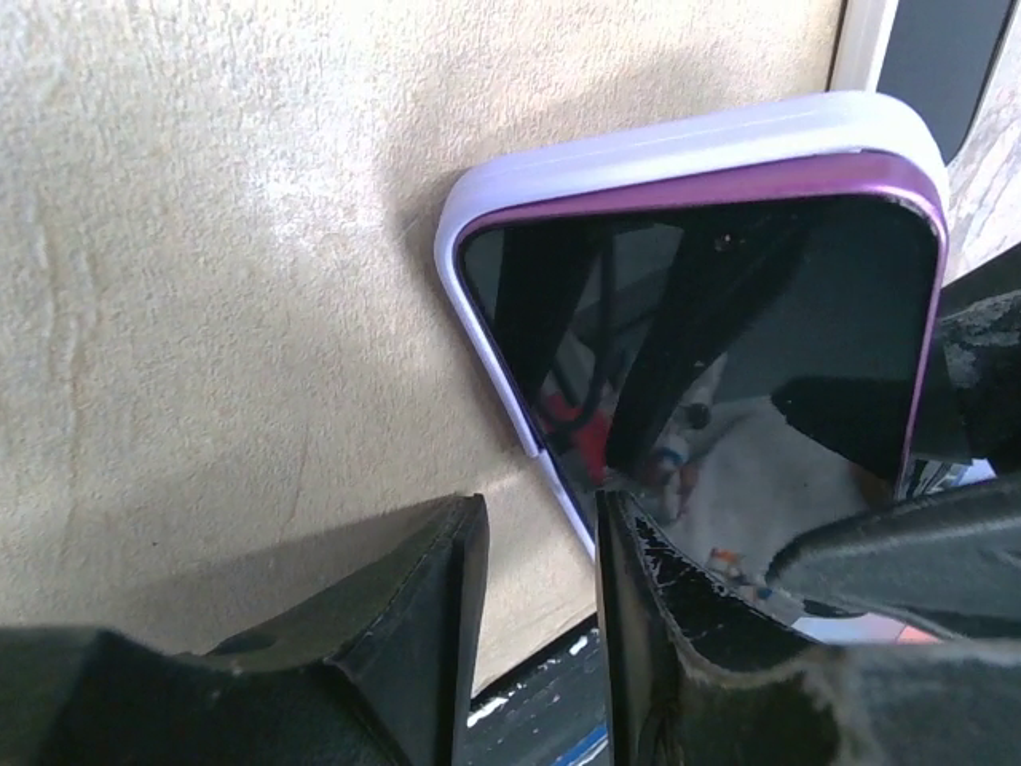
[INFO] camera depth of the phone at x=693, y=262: 11 centimeters
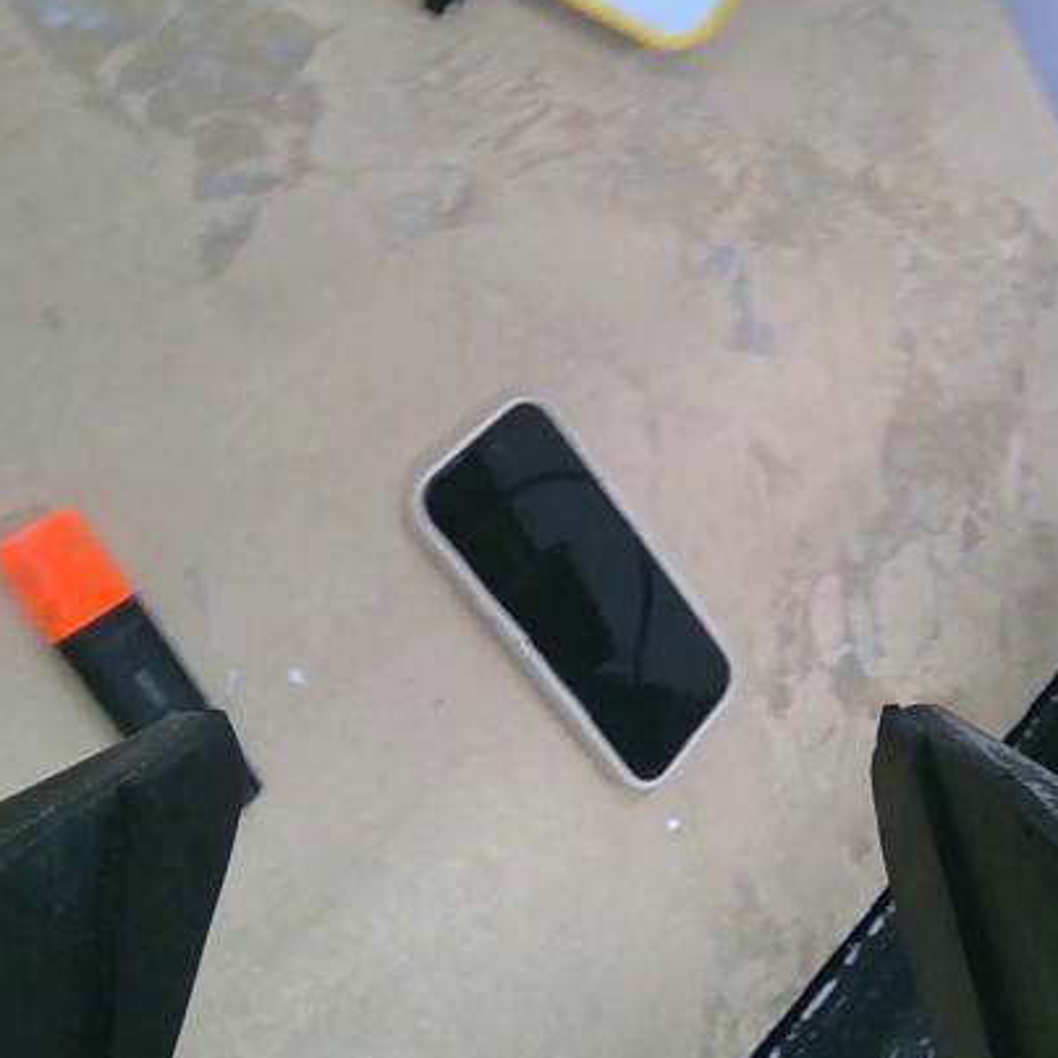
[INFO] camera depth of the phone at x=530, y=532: 43 centimeters
